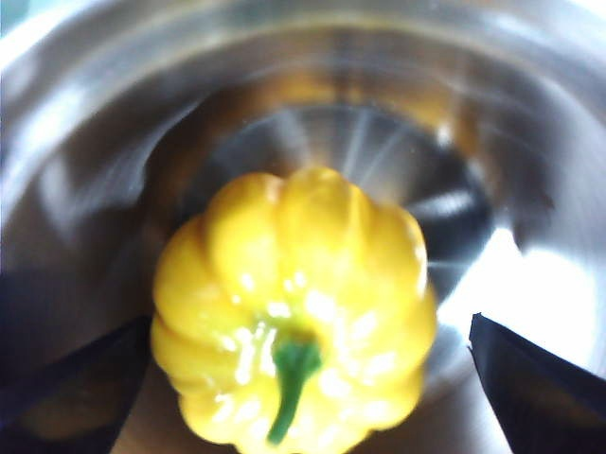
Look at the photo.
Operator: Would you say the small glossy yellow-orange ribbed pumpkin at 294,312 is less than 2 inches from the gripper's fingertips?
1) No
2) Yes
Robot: 2)
